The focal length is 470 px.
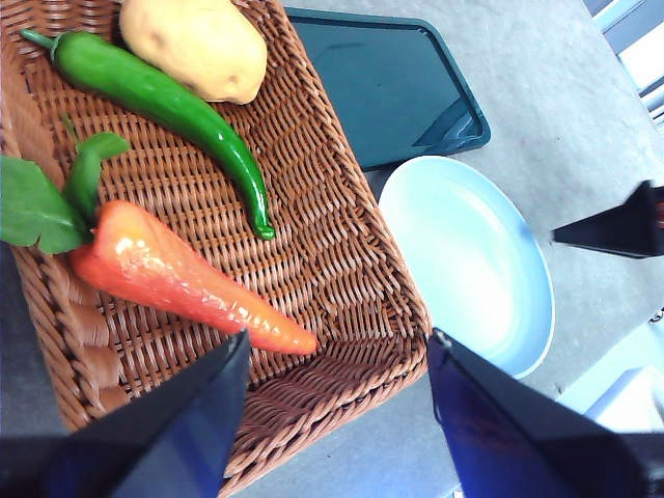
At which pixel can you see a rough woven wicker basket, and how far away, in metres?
(342, 249), 0.308 metres

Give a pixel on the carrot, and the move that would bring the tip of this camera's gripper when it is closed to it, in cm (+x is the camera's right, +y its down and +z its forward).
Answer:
[183, 275], offset (-7.5, -1.5, 9.3)

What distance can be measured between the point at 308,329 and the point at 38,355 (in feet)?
0.49

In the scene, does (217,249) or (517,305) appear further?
(517,305)

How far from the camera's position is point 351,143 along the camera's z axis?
0.41 metres

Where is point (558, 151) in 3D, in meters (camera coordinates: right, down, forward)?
(0.282, -0.126, 0.611)

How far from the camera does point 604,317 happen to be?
0.51 m

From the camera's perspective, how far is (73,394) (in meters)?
0.19

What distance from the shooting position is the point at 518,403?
0.08 metres

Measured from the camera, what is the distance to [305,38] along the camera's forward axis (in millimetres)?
432

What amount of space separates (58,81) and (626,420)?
55.4cm

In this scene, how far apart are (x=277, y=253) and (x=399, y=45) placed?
1.029 feet

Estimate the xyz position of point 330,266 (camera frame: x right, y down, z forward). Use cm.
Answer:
(-0.6, 1.1, 31.2)

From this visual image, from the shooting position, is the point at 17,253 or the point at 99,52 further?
the point at 99,52

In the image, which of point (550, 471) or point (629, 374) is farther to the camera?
point (629, 374)

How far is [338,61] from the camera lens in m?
0.45

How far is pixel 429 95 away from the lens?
503 millimetres

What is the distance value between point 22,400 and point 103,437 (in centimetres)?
20.1

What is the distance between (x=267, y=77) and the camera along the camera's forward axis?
337 millimetres
